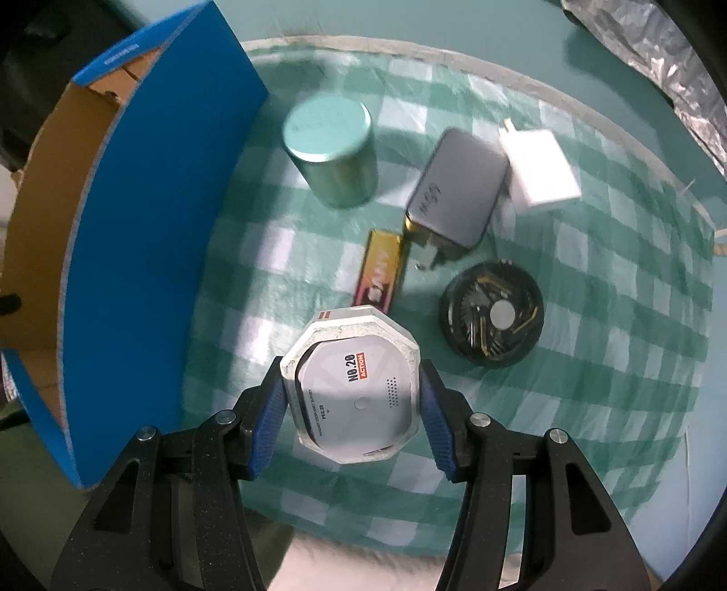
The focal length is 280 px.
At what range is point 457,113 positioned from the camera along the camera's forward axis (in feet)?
0.544

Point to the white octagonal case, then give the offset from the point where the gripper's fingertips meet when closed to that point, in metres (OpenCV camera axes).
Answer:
[352,387], offset (-0.001, -0.002, -0.030)

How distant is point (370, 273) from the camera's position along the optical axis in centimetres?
16.0

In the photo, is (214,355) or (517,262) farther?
(214,355)

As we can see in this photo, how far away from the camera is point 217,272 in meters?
0.182

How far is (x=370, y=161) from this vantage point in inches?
5.19

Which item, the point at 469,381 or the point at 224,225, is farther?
the point at 224,225

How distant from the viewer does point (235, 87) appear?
14.6cm

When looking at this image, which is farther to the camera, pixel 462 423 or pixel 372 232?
pixel 372 232

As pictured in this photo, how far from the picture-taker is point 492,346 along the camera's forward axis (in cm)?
13.2

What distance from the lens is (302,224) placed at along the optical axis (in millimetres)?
175

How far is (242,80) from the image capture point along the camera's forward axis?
14.8 centimetres

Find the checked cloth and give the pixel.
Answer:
(591,364)

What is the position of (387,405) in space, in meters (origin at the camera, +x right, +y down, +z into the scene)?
(0.014, 0.043, 0.101)

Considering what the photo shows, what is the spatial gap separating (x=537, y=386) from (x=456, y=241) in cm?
11.7

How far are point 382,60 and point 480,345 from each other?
9.06 inches

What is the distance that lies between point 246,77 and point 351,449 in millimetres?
242

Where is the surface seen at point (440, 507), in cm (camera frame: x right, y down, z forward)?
(6.5, 15.6, 15.3)

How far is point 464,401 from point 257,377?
0.137 m
